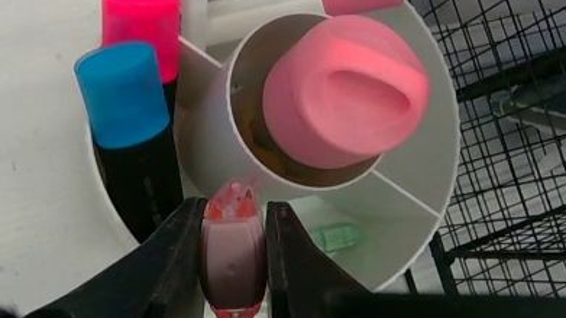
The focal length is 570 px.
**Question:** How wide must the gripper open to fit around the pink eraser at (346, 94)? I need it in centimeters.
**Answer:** 4.8 cm

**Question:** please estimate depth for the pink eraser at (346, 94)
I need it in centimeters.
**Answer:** 15.2 cm

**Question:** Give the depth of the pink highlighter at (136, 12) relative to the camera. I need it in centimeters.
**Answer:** 18.1 cm

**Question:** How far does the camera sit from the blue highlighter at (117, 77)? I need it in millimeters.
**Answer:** 176 mm

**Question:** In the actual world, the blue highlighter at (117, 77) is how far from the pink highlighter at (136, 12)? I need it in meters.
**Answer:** 0.023 m

